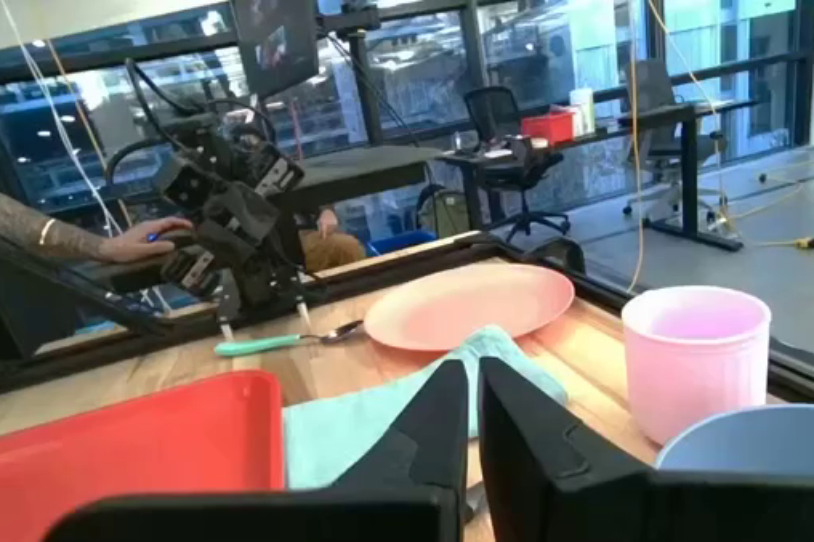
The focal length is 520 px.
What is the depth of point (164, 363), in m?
0.665
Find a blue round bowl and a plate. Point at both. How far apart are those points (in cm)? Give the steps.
Blue round bowl: at (777, 440), depth ≈ 26.2 cm
Plate: at (425, 318), depth ≈ 64.6 cm
Difference across the image ≈ 17.8 cm
Depth difference = 64.6 - 26.2 = 38.4 cm
Total distance = √(difference across the image² + depth difference²) = √(17.8² + 38.4²) = 42.3 cm
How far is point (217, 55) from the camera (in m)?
3.473
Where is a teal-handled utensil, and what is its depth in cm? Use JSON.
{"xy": [228, 350], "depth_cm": 64.2}
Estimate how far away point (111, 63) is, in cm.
333.1
